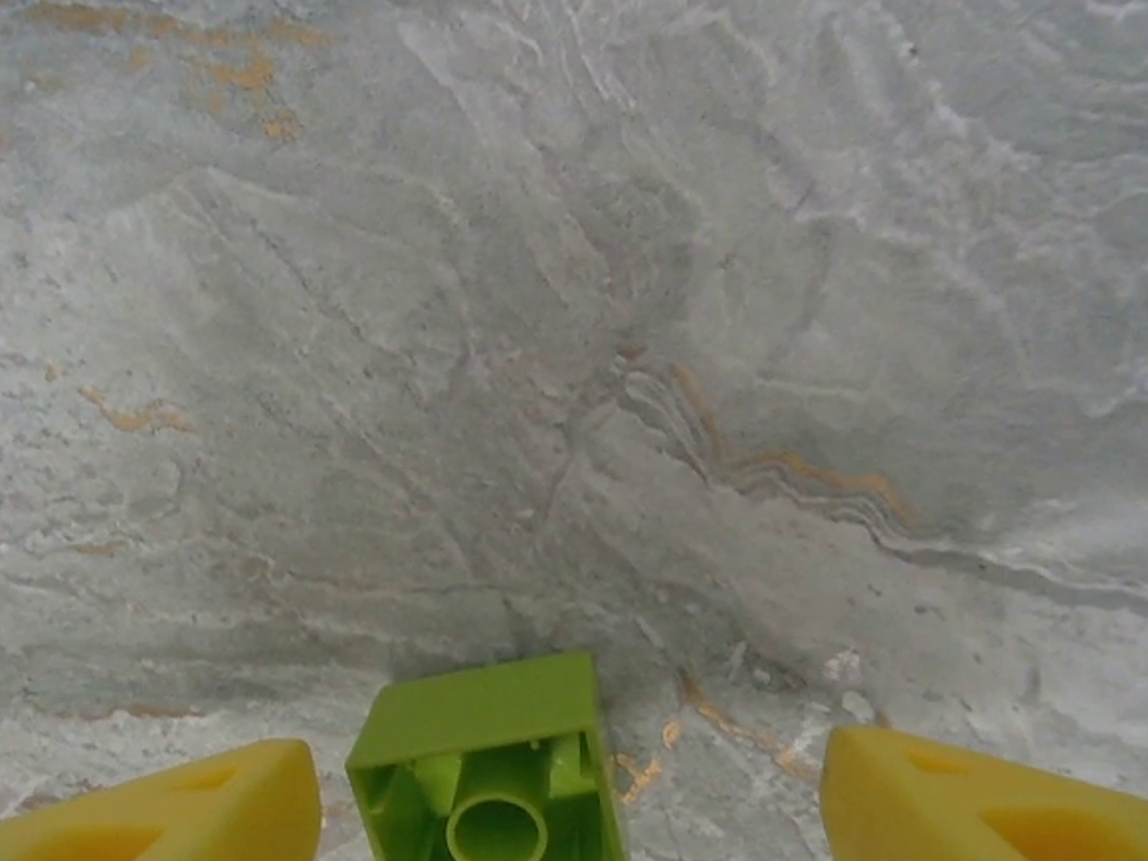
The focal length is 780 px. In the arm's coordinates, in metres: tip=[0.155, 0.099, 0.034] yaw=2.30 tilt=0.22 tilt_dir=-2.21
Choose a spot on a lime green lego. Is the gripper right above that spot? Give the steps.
Lime green lego: at (481, 782)
Where the gripper would land: (570, 749)
Offset right in the picture ≈ -0.012 m
Offset up in the picture ≈ -0.006 m
Picture right, in the arm's axes = (cos(yaw), sin(yaw)) = (cos(2.30), sin(2.30)) = (-0.666, 0.746)
Picture up, in the arm's axes = (-sin(yaw), cos(yaw)) = (-0.746, -0.666)
Move = offset right * picture right + offset up * picture up = -0.012 * (-0.666, 0.746) + (-0.006) * (-0.746, -0.666) = (0.012, -0.005) m
Target = tip + move = (0.155, 0.099) + (0.012, -0.005) = (0.167, 0.094) m
Distance to move = sqrt(0.012^2 + (-0.005)^2) = 0.013 m
Lined up (within 0.02 m)? 0.013 < 0.02, so yes
